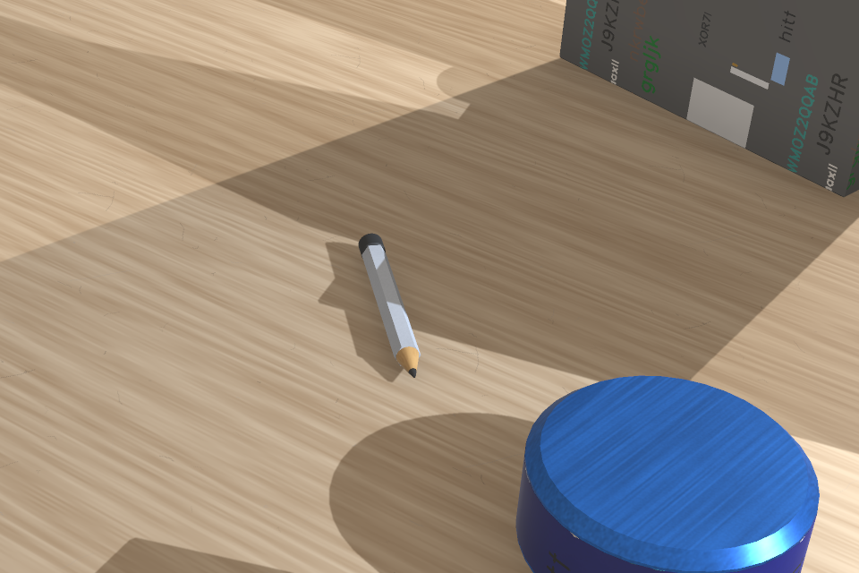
1. Give me the depth of the pencil near column 389, row 303. (in cm) A rough figure will do.
around 53 cm
2. So is the can near column 663, row 483 further from the camera than 100 cm, would you say?
no
3. what is distance of point column 677, row 534 to the camera
(in cm) A rough figure will do.
around 40 cm
4. Please report the distance between the lens and point column 744, row 119. (in cm) A rough figure will do.
around 66 cm
5. Give me the depth of point column 747, row 527. (in cm) A rough figure will do.
around 41 cm
6. Point column 791, row 112 closer than point column 321, row 311?
no
7. In this picture, how far from the camera is point column 506, row 113 (cm)? A rough figure will do.
around 68 cm
8. How far does the camera sit from point column 125, row 527 (cm)? A rough figure will do.
around 44 cm
